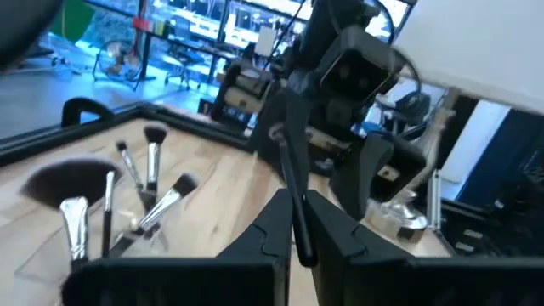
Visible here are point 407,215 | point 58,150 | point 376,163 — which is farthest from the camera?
point 407,215

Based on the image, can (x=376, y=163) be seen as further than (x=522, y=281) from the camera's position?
Yes

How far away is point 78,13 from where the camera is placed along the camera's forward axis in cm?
359.5

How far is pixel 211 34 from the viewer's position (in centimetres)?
358.5

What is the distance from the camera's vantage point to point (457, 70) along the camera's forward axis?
0.366m

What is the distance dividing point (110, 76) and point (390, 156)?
4.009m

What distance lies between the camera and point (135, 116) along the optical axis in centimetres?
67.0

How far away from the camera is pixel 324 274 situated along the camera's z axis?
0.076 m

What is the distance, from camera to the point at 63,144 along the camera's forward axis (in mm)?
466

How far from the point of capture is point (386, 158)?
22.6 centimetres

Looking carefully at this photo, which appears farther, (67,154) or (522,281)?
(67,154)

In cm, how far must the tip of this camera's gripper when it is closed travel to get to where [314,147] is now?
13.6

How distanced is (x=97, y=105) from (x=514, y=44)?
70.8cm

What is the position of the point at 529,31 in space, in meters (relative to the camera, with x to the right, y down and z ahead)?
(0.317, -0.153, 0.339)

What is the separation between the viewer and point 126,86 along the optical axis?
350.9cm

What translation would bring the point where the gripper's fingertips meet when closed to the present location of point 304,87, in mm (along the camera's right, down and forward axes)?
(17, -78, 130)

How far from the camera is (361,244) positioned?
0.064 meters

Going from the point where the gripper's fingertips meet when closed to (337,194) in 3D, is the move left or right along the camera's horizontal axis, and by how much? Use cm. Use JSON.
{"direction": "right", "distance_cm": 3.8}

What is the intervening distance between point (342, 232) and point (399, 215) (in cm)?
51.5

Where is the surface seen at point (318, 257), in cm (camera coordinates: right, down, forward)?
(1.3, 3.0, 8.1)

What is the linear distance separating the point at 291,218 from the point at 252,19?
154.43 inches

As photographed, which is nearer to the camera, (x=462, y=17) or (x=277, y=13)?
(x=462, y=17)

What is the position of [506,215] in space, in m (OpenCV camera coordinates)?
(0.589, 0.152, 0.689)

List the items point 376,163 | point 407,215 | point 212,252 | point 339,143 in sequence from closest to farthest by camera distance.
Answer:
point 376,163 < point 339,143 < point 212,252 < point 407,215

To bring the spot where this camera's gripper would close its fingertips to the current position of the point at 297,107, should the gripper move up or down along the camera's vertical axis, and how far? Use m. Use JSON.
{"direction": "up", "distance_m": 0.055}

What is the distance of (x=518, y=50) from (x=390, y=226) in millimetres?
328

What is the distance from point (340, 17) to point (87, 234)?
285 mm
